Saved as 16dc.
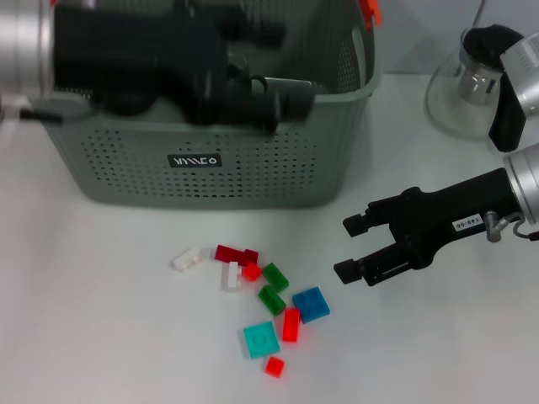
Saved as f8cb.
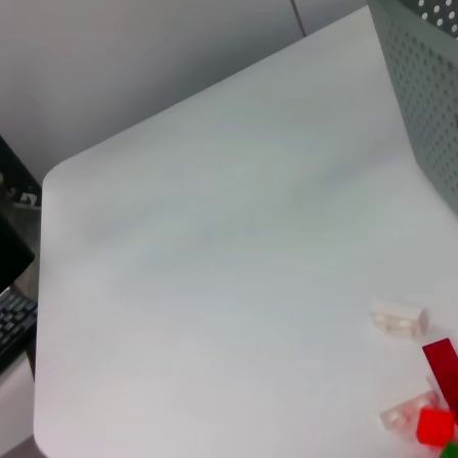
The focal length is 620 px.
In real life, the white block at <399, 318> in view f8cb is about 3cm long.
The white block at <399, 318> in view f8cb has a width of 2cm.
